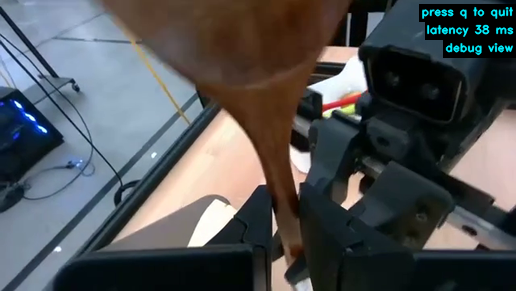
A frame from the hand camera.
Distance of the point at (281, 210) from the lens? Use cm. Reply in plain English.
About 10.3 cm.
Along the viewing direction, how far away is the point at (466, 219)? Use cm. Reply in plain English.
Maybe 12.3 cm.
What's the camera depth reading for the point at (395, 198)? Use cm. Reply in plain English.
The depth is 12.1 cm.
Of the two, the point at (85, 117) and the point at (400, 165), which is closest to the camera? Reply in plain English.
The point at (400, 165).
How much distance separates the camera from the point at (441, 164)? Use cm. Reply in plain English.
The camera is 13.4 cm from the point at (441, 164).
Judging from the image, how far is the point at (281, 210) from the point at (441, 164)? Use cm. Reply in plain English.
I get 9.2 cm.
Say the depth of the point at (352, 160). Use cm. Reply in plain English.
About 15.2 cm from the camera.
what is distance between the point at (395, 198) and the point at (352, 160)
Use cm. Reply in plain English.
That's roughly 3.6 cm.
